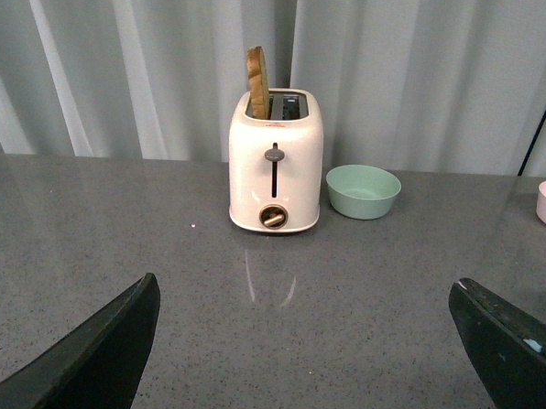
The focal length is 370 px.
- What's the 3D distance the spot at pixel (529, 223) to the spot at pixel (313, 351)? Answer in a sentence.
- I get 44.4 cm.
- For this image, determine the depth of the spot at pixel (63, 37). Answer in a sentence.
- I'd estimate 64.6 cm.
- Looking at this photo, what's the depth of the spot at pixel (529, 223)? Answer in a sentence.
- It's roughly 58.4 cm from the lens.
